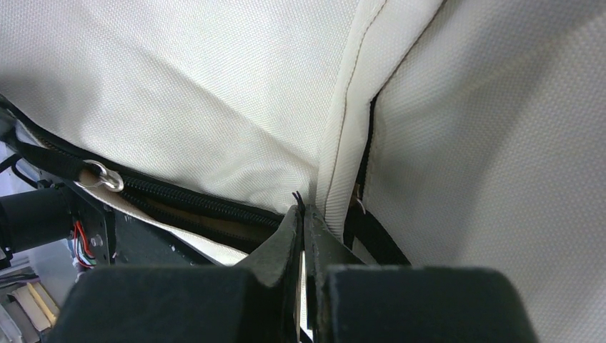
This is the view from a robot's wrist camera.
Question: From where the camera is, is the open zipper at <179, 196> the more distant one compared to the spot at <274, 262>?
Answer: Yes.

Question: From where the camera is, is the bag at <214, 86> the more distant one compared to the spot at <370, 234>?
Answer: Yes.

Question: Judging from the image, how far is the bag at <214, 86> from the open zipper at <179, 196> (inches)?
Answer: Roughly 2.9 in.

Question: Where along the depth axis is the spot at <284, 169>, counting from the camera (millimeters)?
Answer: Roughly 154 mm.

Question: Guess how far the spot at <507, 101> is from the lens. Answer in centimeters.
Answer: Roughly 9.4 cm.

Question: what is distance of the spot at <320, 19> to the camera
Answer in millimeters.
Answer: Roughly 119 mm.

